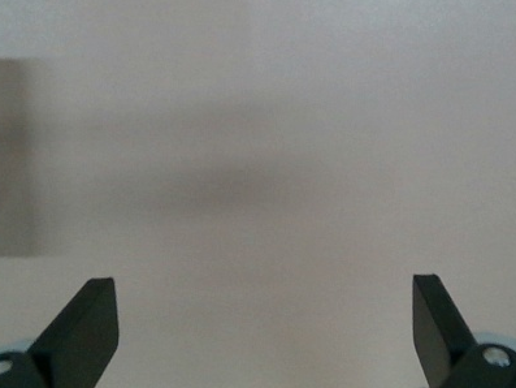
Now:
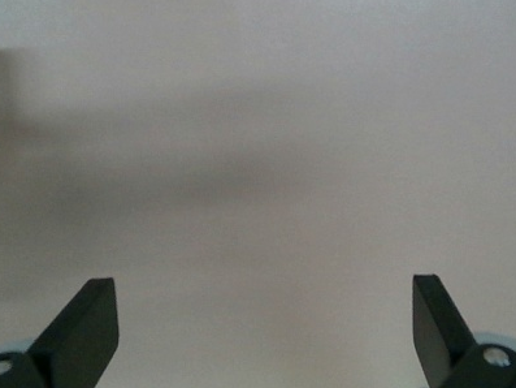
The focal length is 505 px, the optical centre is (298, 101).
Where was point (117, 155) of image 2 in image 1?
[127, 166]
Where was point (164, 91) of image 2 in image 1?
[176, 104]
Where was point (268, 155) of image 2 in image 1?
[277, 170]
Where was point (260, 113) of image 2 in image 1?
[270, 129]
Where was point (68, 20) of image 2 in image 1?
[83, 31]
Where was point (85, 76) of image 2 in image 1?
[98, 87]
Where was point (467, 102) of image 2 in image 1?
[475, 123]
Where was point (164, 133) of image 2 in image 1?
[174, 146]
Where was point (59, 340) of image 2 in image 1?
on the gripper
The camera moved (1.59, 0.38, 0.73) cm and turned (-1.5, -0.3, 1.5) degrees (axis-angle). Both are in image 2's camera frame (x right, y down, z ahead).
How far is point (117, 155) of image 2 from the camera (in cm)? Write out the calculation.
In image 1: (127, 166)
Lens distortion: small
Corrected for the turn = (127, 166) rotated by (1.5, 0.3, -1.5) degrees = (132, 157)
Parallax in x = 132 - 117 = 15 px
Pixels from centre = 132 - 298 = -166 px
Depth = (focal length × move right - pixels from centre × move ahead) / parallax = (505 × 1.59 - (-166) × 0.73) / 15 = (802.95 - (-121.18)) / 15 = 924.13 / 15 = 61.6 cm
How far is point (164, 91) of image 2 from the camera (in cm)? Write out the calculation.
In image 1: (176, 104)
Lens distortion: small
Corrected for the turn = (176, 104) rotated by (1.5, 0.3, -1.5) degrees = (179, 94)
Parallax in x = 179 - 164 = 15 px
Pixels from centre = 179 - 298 = -119 px
Depth = (focal length × move right - pixels from centre × move ahead) / parallax = (505 × 1.59 - (-119) × 0.73) / 15 = (802.95 - (-86.87)) / 15 = 889.82 / 15 = 59.3 cm
